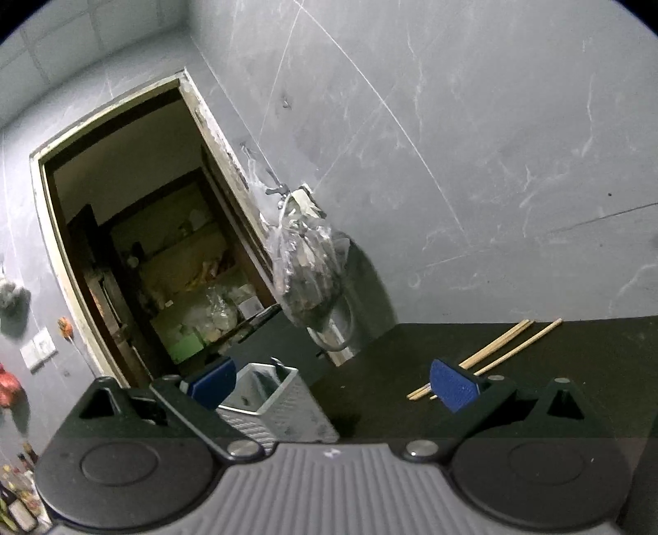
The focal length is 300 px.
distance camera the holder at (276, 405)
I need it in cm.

Estimated at 37.2cm.

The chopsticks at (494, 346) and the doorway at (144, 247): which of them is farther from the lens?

The doorway, it's more distant.

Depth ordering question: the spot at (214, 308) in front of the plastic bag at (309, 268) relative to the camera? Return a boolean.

False

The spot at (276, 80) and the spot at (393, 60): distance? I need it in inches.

Somewhere around 16.5in.

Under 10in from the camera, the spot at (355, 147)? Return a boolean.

False

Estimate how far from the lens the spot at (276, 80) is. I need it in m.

0.663m from the camera.

